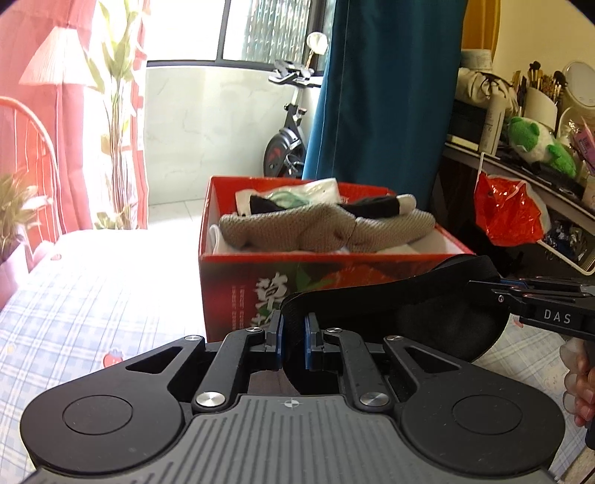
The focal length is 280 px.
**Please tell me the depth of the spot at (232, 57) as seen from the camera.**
170.4 centimeters.

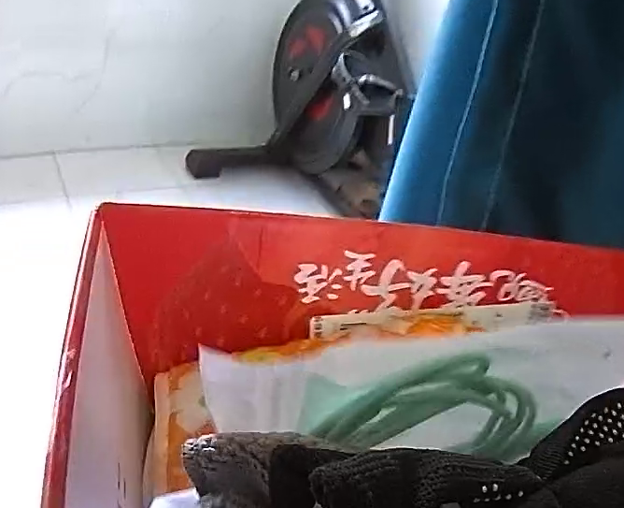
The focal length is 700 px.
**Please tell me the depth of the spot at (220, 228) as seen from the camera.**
30.7 centimeters.

